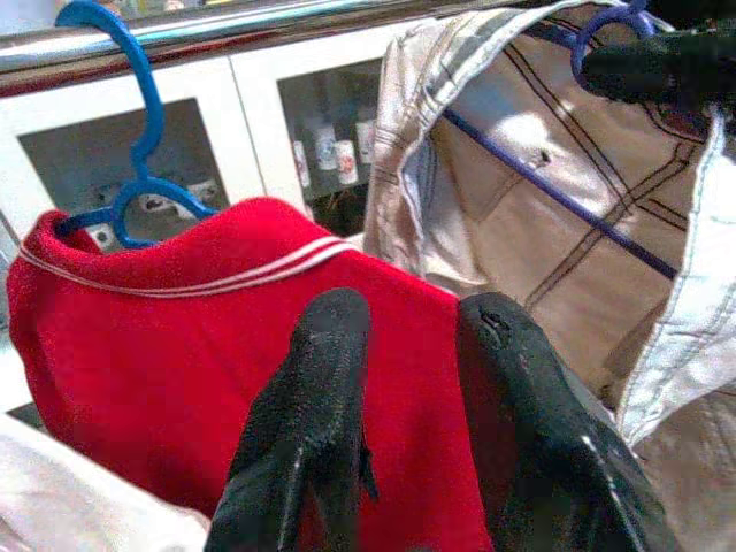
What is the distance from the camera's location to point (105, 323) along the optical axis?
240mm

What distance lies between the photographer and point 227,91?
2.234ft

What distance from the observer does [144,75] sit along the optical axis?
17.3cm

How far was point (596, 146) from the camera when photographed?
0.268 m

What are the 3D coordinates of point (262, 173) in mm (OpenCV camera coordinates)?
(-181, -173, 767)

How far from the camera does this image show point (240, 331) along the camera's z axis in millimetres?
210

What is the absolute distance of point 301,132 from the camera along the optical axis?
0.813 meters

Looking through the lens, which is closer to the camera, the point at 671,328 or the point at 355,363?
the point at 355,363

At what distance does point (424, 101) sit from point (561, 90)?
0.284ft

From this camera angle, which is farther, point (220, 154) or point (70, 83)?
point (220, 154)

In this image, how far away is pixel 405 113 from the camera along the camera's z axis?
0.872 ft

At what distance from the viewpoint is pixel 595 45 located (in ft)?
0.815

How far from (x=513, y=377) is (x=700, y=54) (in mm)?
214

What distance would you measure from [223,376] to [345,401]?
0.174 metres

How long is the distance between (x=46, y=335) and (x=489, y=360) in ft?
0.896

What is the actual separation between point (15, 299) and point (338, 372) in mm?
270

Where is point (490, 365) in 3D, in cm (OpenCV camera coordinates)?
(1.8, 1.4, 7.2)

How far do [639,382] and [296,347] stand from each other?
0.627 feet

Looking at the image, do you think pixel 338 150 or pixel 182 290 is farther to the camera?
pixel 338 150

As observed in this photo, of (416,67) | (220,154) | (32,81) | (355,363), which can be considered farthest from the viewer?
(220,154)

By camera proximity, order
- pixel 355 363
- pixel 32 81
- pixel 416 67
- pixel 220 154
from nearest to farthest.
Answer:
1. pixel 355 363
2. pixel 32 81
3. pixel 416 67
4. pixel 220 154

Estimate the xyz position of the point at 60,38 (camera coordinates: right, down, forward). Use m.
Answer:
(-0.119, -0.091, 0.176)

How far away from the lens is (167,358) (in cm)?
23.1
